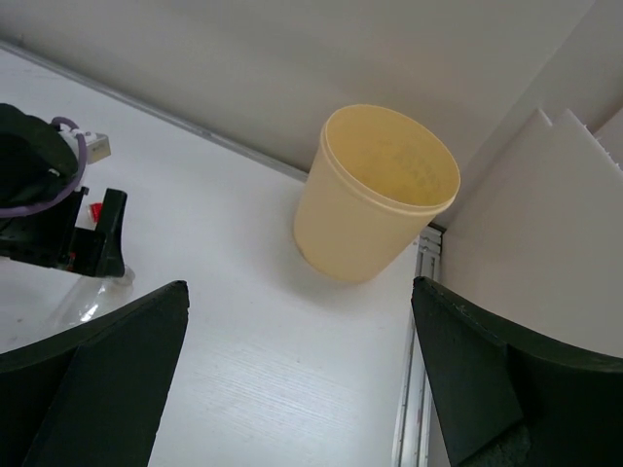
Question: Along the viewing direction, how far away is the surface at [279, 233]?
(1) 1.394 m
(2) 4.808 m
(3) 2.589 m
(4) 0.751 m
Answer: 4

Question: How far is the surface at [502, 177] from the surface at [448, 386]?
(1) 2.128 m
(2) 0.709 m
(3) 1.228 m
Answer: 2

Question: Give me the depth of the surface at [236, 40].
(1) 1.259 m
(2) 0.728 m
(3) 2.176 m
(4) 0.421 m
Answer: 2

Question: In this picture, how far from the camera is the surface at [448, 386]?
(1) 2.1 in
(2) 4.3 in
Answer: 2

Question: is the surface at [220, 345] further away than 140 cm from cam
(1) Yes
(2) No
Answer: 2

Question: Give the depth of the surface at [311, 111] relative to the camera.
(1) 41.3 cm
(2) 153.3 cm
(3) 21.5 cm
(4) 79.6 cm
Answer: 4

